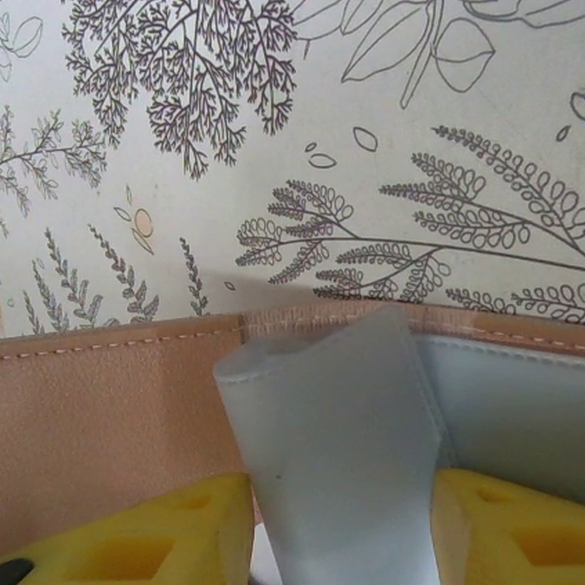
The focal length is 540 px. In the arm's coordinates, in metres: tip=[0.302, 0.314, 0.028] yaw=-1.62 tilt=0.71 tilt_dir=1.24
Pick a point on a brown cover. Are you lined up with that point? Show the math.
Brown cover: at (116, 421)
Going straight down, the gripper lands at: (344, 498)
Gap right in the picture ~ -0.037 m
Gap up in the picture ~ 0.011 m
Picture right, in the arm's axes = (cos(yaw), sin(yaw)) = (cos(-1.62), sin(-1.62)) = (-0.049, -0.999)
Picture up, in the arm's axes = (-sin(yaw), cos(yaw)) = (0.999, -0.049)
Move = gap right * picture right + gap up * picture up = -0.037 * (-0.049, -0.999) + 0.011 * (0.999, -0.049) = (0.013, 0.036) m
Goal = tip + move = (0.302, 0.314) + (0.013, 0.036) = (0.315, 0.350) m
Length of the move = sqrt(0.013**2 + 0.036**2) = 0.038 m
Lined up (within 0.02 m)? 0.038 >= 0.02, so no
